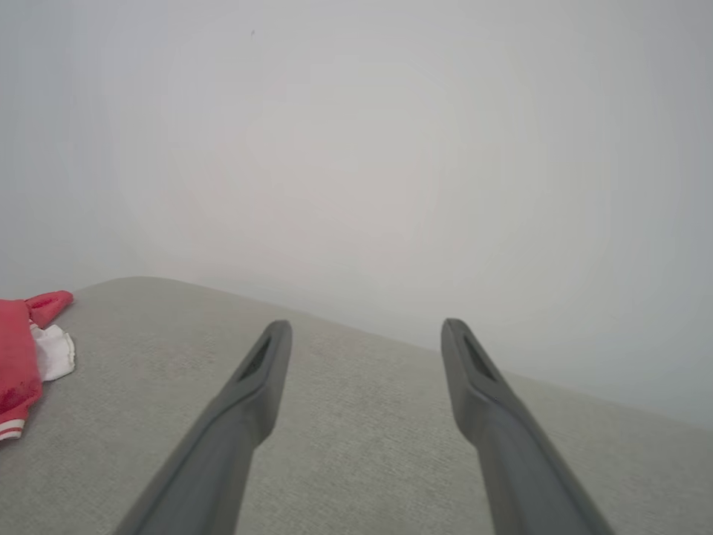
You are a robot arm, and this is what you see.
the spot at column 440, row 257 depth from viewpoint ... 49cm
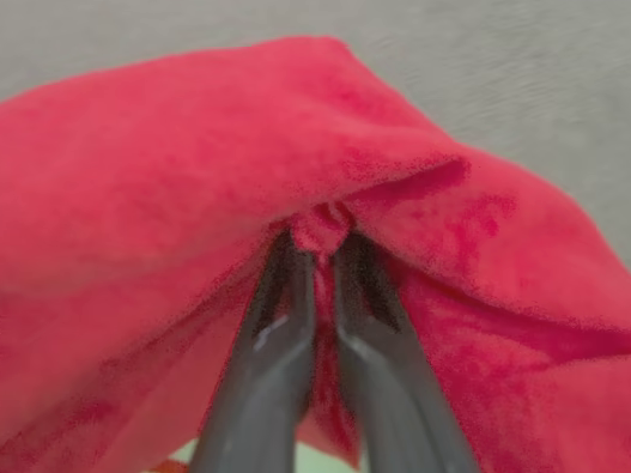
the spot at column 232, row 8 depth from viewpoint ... 30cm
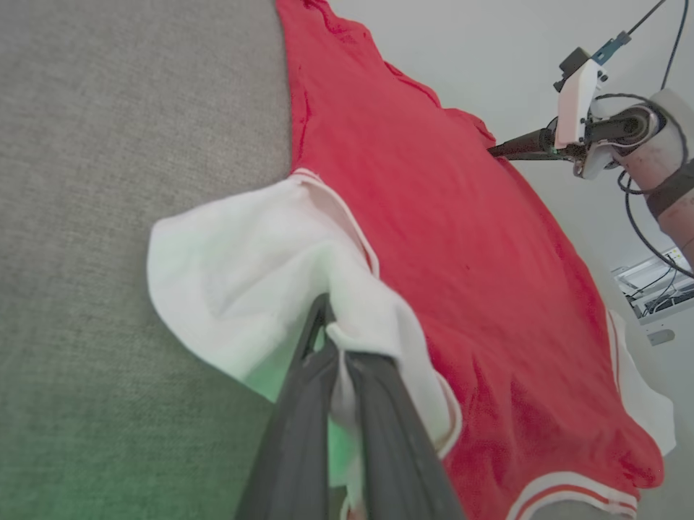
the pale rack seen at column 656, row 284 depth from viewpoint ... 162cm
